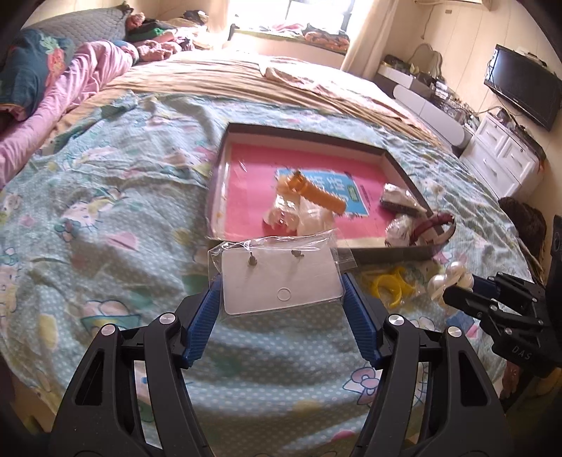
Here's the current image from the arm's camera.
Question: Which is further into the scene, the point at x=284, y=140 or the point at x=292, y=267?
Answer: The point at x=284, y=140.

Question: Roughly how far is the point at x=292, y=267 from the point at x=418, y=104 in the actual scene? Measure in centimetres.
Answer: 223.3cm.

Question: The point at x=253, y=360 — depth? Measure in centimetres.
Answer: 13.8cm.

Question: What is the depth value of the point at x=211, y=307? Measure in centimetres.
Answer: 9.3cm.

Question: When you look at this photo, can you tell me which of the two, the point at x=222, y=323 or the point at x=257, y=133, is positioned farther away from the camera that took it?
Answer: The point at x=257, y=133.

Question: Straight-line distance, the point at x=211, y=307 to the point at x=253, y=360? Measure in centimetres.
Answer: 7.7cm.

